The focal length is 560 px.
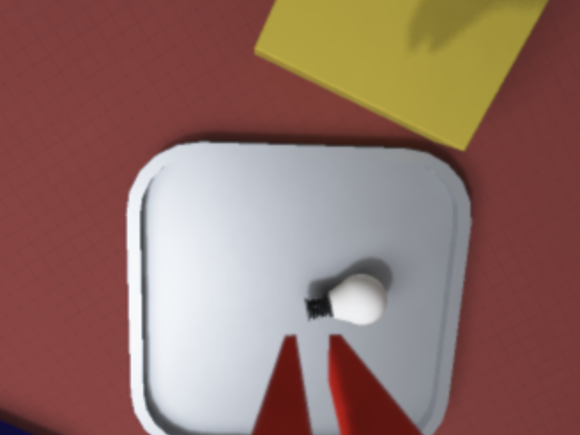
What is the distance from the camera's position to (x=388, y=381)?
333mm

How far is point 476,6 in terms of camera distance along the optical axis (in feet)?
0.811

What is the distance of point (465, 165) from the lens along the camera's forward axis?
1.016 feet

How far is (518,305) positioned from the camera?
33.0cm

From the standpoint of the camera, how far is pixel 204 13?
283 mm

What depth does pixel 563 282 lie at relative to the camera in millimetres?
329

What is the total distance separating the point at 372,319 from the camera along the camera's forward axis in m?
0.297

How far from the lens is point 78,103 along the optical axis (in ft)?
0.948

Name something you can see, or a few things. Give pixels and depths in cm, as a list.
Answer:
- tray (273, 250): 31.1 cm
- bulb (351, 301): 29.4 cm
- box (402, 9): 24.5 cm
